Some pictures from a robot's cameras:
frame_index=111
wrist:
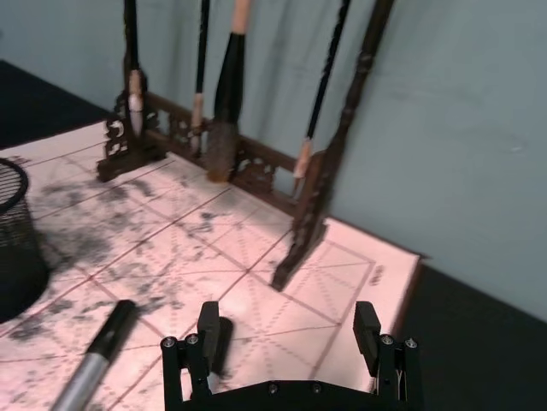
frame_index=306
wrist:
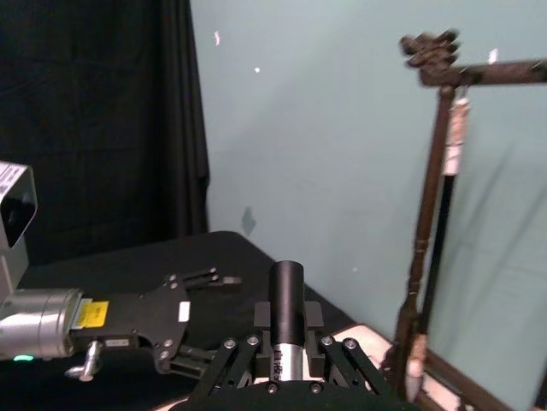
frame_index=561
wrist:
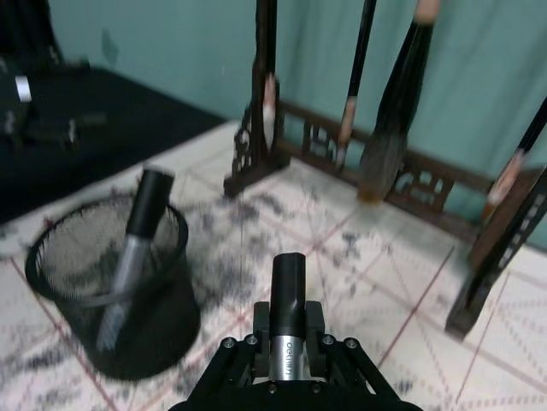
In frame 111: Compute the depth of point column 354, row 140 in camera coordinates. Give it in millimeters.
about 391 mm
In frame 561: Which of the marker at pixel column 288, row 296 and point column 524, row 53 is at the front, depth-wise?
the marker at pixel column 288, row 296
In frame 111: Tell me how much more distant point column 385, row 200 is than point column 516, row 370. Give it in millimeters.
about 109 mm
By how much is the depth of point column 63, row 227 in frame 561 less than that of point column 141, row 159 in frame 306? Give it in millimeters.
684 mm
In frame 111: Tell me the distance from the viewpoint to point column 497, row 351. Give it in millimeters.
about 305 mm
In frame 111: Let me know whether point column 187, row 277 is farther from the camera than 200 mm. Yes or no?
yes
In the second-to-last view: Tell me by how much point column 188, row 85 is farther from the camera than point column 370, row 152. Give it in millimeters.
about 420 mm
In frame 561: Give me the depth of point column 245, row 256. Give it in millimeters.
about 318 mm
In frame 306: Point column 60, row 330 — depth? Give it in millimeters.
about 275 mm
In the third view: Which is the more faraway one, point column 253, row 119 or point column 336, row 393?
point column 253, row 119
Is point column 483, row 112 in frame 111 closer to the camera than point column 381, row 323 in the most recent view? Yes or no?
no
